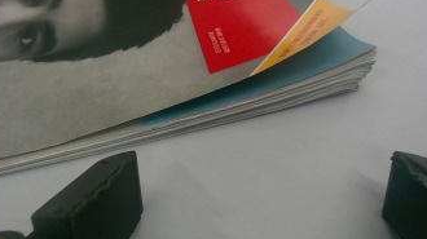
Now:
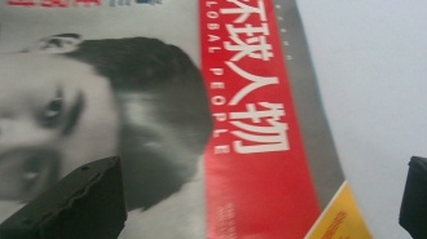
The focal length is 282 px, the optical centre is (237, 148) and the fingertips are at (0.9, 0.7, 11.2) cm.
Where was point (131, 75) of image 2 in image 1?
out of view
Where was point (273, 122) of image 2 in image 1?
out of view
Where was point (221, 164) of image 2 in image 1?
[204, 6]
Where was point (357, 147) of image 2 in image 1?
out of view
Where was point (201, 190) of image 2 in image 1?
[189, 25]
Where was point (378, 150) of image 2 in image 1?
out of view
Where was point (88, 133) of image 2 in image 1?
[75, 4]
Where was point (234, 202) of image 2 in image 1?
[221, 26]
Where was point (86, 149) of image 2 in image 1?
[75, 15]
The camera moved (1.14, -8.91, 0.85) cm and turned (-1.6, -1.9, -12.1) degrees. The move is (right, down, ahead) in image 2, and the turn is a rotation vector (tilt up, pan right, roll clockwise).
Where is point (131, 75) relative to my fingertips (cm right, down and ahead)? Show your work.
Match in image 1: out of view, so can't triangulate
Depth ≈ 15.8 cm
Right of the camera = (x - centre x) · depth / focal length = (131 - 237) · 15.8 / 282 = -5.9 cm
Down from the camera = (y - centre y) · depth / focal length = (75 - 148) · 15.8 / 282 = -4.1 cm
Offset = (right, down, depth) - fingertips = (-5.9, -4.1, 15.8) - (0.9, 0.7, 11.2) = (-6.8, -4.8, 4.6) cm
Between the fingers? no
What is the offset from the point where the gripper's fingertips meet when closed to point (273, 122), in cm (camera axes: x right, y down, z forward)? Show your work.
Match in image 1: out of view, so can't triangulate
Depth ≈ 15.0 cm
Right of the camera = (x - centre x) · depth / focal length = (273 - 237) · 15.0 / 282 = 1.9 cm
Down from the camera = (y - centre y) · depth / focal length = (122 - 148) · 15.0 / 282 = -1.4 cm
Offset = (right, down, depth) - fingertips = (1.9, -1.4, 15.0) - (0.9, 0.7, 11.2) = (1.0, -2.1, 3.8) cm
Between the fingers? no
